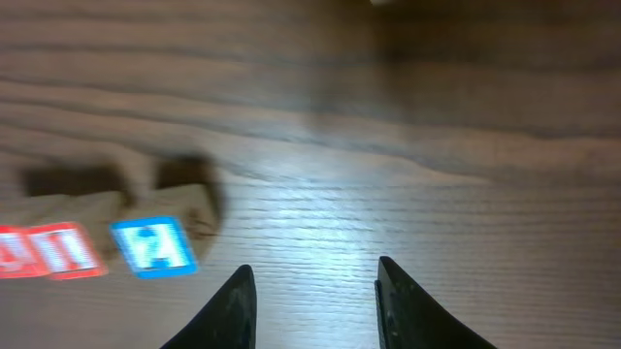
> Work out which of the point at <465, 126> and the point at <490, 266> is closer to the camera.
The point at <465, 126> sits closer.
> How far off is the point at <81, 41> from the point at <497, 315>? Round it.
I get 24 cm.
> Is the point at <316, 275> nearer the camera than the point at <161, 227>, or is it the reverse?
Closer: the point at <161, 227>
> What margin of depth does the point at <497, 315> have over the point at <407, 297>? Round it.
I'd say 9 cm.
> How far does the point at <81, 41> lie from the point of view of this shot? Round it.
About 13 cm from the camera.
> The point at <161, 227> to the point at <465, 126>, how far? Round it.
Close to 13 cm.
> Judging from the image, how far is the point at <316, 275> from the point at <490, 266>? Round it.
9 cm or so.
